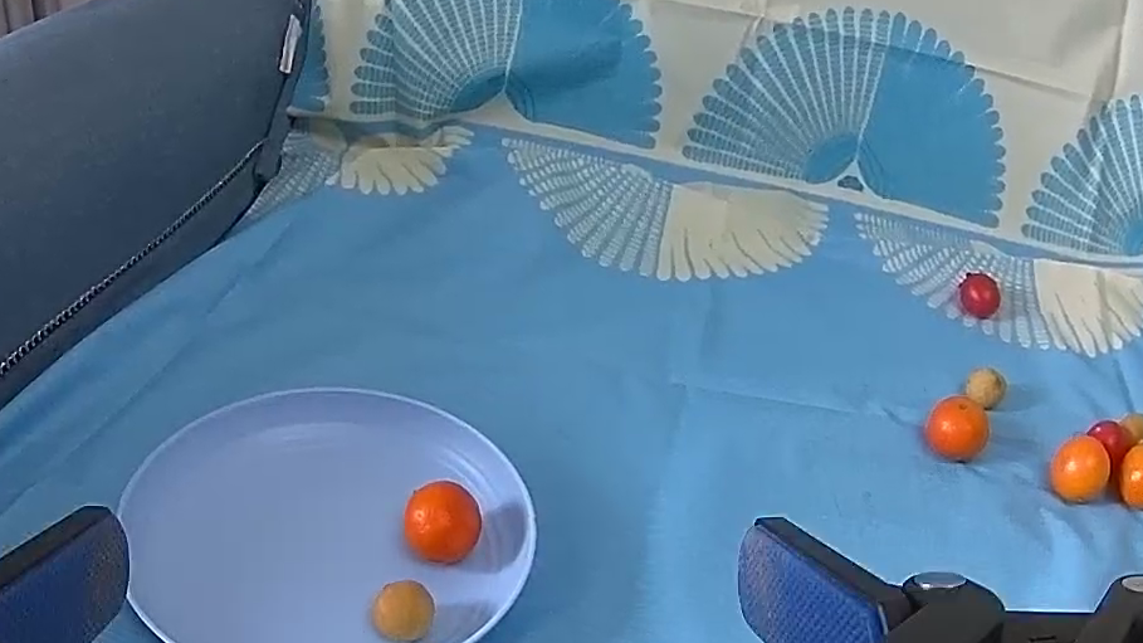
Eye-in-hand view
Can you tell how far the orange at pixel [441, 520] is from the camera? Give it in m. ~0.42m
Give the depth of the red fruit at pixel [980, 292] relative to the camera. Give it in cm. ~58cm
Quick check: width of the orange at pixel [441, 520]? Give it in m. ~0.03m
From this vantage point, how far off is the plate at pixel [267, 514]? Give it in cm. ~45cm
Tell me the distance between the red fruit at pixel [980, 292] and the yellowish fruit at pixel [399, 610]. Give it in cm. ~47cm
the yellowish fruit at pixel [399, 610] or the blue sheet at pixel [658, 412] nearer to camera the yellowish fruit
